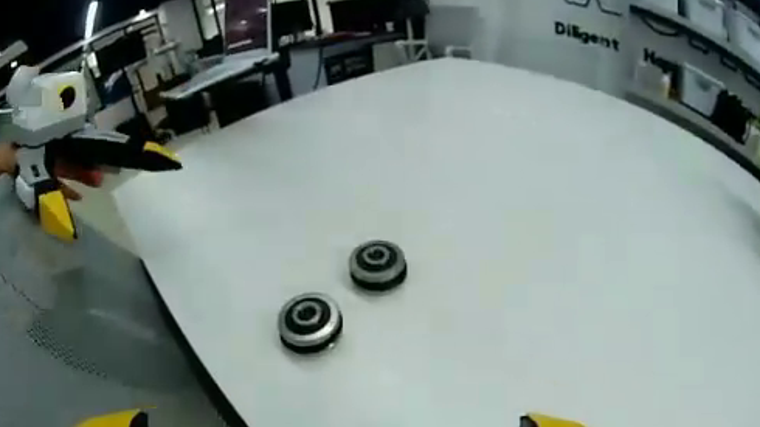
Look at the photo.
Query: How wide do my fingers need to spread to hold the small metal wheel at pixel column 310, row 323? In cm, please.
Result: About 4.2 centimeters.
